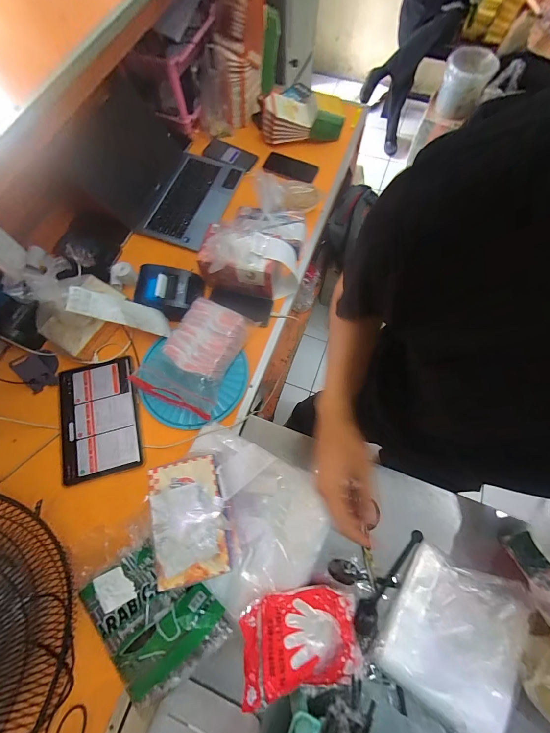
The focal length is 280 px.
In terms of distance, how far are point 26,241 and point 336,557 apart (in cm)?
102.3

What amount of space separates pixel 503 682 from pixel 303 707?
12.94 inches

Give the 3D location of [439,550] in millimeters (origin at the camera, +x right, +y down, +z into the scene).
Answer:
(310, 345, 543)

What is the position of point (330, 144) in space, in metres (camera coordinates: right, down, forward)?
(0.181, -0.718, 0.897)

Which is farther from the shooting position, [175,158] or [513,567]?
[175,158]

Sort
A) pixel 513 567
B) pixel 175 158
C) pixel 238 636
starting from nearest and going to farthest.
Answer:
1. pixel 238 636
2. pixel 513 567
3. pixel 175 158

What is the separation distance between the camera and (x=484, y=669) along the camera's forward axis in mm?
477

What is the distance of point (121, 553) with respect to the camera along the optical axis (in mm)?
494

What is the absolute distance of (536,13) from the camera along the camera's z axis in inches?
52.70

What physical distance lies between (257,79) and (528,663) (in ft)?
4.831

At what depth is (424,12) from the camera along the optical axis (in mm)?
1389

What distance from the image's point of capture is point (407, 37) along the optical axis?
1476 millimetres

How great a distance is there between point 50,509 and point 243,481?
15.53 inches

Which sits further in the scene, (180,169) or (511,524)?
(180,169)

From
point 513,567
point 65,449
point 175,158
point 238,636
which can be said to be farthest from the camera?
point 175,158

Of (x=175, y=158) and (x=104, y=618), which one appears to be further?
(x=175, y=158)

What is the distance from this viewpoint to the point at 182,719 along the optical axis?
0.436 meters

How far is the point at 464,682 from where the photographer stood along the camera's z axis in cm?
47.2

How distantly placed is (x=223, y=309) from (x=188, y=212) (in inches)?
14.66

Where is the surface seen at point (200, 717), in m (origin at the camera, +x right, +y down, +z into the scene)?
(-0.113, 0.531, 0.447)

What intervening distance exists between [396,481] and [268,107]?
1052 millimetres

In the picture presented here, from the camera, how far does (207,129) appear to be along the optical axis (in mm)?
885

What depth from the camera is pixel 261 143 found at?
87.9cm
